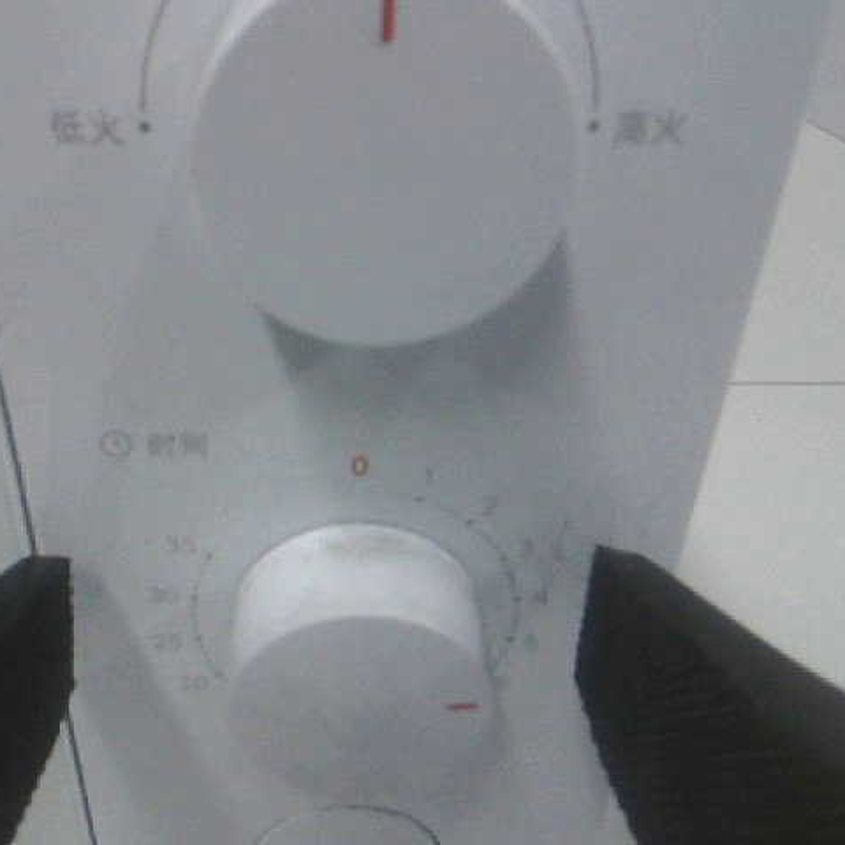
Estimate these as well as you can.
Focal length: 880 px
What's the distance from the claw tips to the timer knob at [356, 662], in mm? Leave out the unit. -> 9
